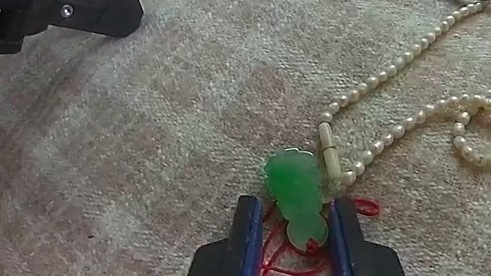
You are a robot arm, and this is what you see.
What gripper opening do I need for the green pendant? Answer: Approximately 0.5 inches
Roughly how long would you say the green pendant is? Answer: Approximately 1.2 inches
